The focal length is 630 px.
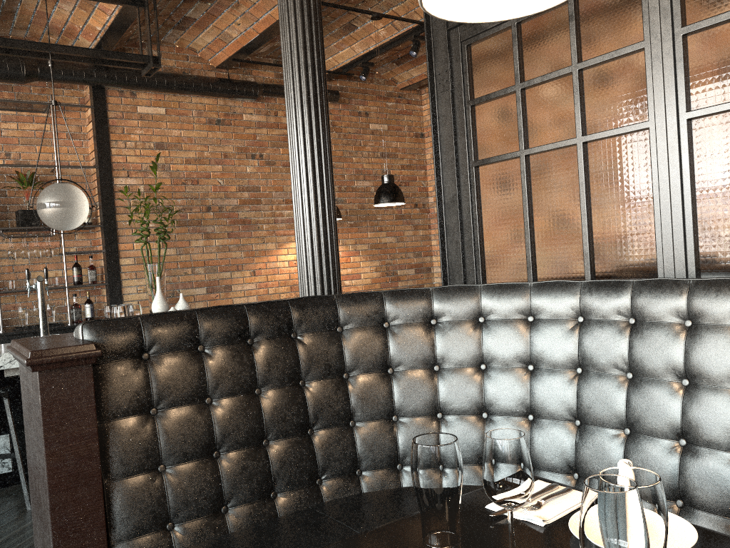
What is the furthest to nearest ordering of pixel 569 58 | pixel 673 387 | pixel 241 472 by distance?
pixel 569 58
pixel 241 472
pixel 673 387

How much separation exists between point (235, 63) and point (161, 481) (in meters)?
5.61

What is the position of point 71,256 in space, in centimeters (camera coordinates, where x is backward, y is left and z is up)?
(-634, 294, 18)

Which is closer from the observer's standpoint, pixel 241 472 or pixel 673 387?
pixel 673 387

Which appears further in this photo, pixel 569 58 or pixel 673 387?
pixel 569 58

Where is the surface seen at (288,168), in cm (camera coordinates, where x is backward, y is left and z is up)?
(-730, 89, 121)

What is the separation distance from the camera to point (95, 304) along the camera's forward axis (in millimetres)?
6467

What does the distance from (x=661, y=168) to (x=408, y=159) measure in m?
6.12

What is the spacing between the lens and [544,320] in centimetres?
224

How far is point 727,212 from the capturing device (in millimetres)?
2200

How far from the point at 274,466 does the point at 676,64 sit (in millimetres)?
2016

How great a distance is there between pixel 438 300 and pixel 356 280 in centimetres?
542

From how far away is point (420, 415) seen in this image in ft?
7.68

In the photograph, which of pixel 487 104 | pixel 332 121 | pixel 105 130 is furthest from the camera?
pixel 332 121

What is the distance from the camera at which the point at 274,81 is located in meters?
7.22

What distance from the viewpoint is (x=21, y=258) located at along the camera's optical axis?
5955mm

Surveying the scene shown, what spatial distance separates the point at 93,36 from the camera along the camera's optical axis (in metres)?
5.77

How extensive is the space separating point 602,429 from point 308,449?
0.99 m

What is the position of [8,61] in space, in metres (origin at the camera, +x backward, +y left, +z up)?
(-5.44, 3.07, 1.83)

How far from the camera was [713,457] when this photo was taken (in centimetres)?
176

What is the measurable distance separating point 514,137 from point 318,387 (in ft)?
4.97

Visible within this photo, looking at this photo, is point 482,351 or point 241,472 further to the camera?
point 482,351

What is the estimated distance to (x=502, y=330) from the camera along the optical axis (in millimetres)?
2306
